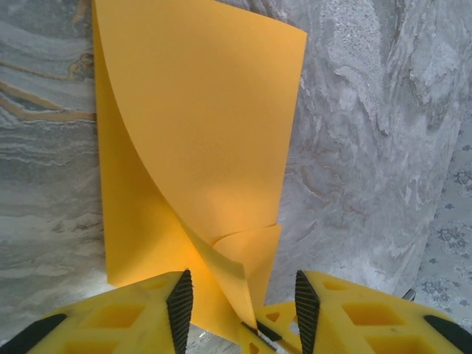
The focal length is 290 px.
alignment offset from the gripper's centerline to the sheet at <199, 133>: 17 mm to the left; 39 mm up
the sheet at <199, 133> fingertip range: 57 mm
